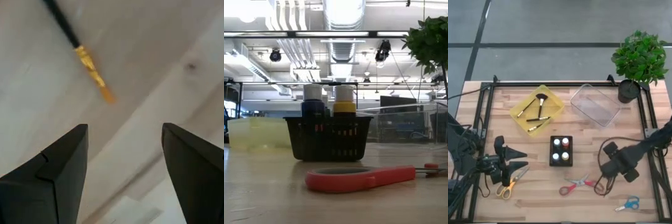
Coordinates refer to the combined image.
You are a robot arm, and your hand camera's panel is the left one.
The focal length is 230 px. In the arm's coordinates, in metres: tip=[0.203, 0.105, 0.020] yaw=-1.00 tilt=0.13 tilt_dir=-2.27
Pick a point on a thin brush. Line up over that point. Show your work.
Thin brush: at (69, 36)
Spot straight below the gripper: (123, 103)
Offset right in the picture ≈ -0.028 m
Offset up in the picture ≈ 0.041 m
Picture right, in the arm's axes = (cos(yaw), sin(yaw)) = (cos(-1.00), sin(-1.00)) = (0.540, -0.841)
Picture up, in the arm's axes = (-sin(yaw), cos(yaw)) = (0.841, 0.540)
Move = offset right × picture right + offset up × picture up = -0.028 × (0.540, -0.841) + 0.041 × (0.841, 0.540) = (0.019, 0.046) m
Goal = tip + move = (0.203, 0.105) + (0.019, 0.046) = (0.222, 0.151) m
Distance to move = √(0.019² + 0.046²) = 0.050 m
Lined up already (within 0.02 m)? 0.050 ≥ 0.02, so no
